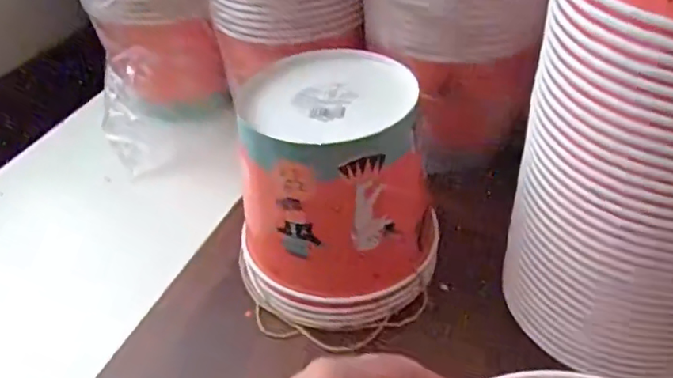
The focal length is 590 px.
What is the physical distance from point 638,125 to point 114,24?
49.9cm

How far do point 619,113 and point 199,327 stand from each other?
0.35m

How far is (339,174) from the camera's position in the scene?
1.265 ft

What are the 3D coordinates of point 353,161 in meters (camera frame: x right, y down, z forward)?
(0.011, -0.018, 0.381)

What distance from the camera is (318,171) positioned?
38.4cm

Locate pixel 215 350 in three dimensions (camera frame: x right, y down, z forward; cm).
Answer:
(-9.8, 13.2, 48.1)

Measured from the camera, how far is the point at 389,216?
1.345 ft

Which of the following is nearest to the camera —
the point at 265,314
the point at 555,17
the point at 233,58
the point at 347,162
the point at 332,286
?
the point at 555,17

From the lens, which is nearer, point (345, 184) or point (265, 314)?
point (345, 184)

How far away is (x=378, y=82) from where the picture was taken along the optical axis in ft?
1.44

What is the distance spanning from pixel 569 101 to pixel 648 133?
48 mm

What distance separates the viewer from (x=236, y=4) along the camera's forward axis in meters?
0.56

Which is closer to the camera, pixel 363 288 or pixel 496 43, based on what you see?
pixel 363 288

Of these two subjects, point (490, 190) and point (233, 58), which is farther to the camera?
point (233, 58)

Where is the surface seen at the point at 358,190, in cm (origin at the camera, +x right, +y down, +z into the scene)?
(1.5, 0.1, 39.3)

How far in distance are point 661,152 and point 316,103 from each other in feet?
0.73

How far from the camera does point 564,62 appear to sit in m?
0.35

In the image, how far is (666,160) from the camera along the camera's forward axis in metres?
0.35

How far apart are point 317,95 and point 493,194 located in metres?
0.19

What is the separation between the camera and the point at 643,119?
0.34 m

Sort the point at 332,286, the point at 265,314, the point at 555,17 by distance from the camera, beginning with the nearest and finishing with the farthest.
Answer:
the point at 555,17
the point at 332,286
the point at 265,314

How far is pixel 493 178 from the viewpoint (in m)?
0.52

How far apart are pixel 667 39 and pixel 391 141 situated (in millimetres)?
167
